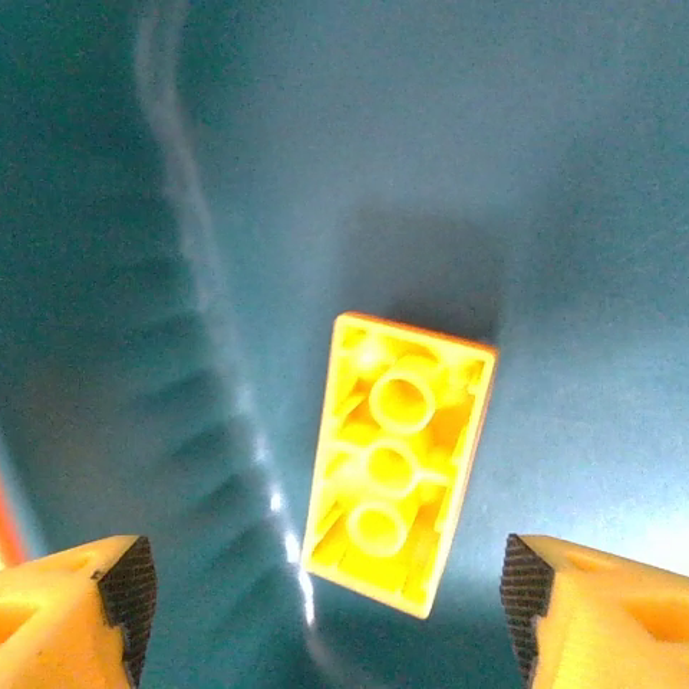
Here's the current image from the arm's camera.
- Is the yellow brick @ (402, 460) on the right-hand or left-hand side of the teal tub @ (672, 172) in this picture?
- left
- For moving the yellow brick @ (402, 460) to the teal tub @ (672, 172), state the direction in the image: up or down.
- up
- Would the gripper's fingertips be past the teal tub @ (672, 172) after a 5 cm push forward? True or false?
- true
